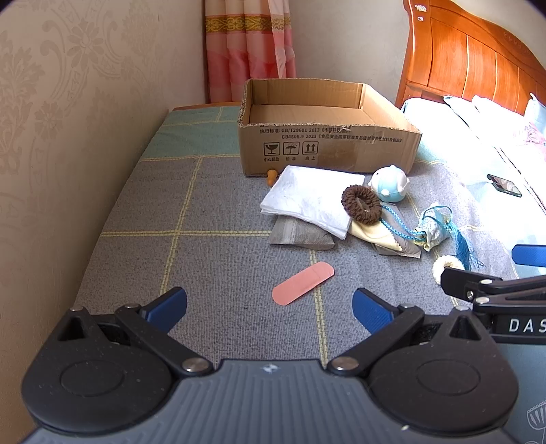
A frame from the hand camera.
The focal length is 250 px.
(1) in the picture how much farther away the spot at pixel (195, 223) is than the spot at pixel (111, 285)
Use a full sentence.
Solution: The distance from the camera to the spot at pixel (195, 223) exceeds that to the spot at pixel (111, 285) by 57 millimeters.
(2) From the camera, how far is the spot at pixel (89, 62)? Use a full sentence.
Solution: The distance between the lens and the spot at pixel (89, 62) is 213 millimeters.
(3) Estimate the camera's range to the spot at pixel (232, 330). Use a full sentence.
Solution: The spot at pixel (232, 330) sits 202 millimeters from the camera.
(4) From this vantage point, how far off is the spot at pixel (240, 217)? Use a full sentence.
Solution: Relative to the camera, the spot at pixel (240, 217) sits at a depth of 288 millimeters.
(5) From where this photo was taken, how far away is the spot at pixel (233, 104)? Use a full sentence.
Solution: The z-distance from the camera to the spot at pixel (233, 104) is 513 millimeters.
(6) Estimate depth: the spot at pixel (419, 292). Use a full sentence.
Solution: Along the camera's viewing axis, the spot at pixel (419, 292) is 221 millimeters out.
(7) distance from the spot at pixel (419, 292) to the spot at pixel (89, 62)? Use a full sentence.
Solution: The spot at pixel (419, 292) and the spot at pixel (89, 62) sit about 481 millimeters from each other.
